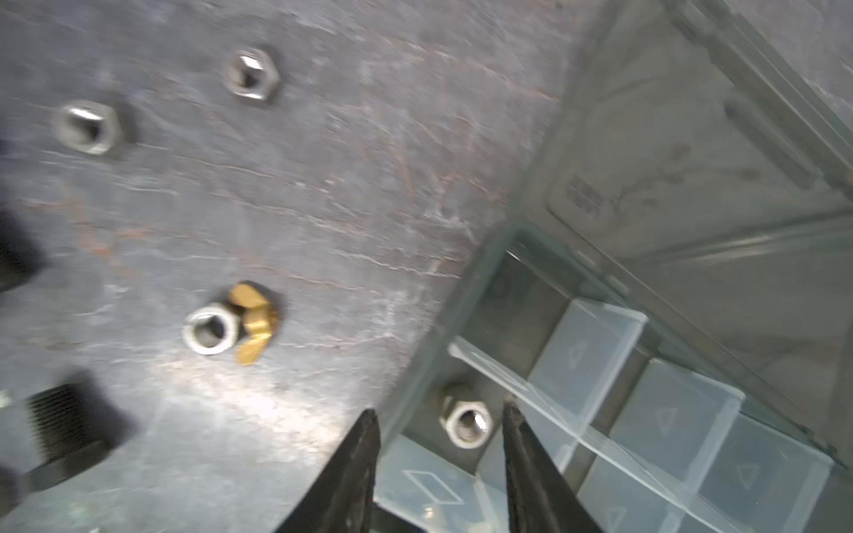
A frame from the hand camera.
1. Which direction should the gripper move sideways to give the silver nut at (87, 126) a wide berth?
right
2. So, the brass wing nut at (259, 317) or the hex nut at (211, 324), which would you say is farther from the gripper's fingertips?
the hex nut
3. What vertical direction in the picture is the hex nut at (211, 324) from the silver nut at (87, 126), up or down?
down
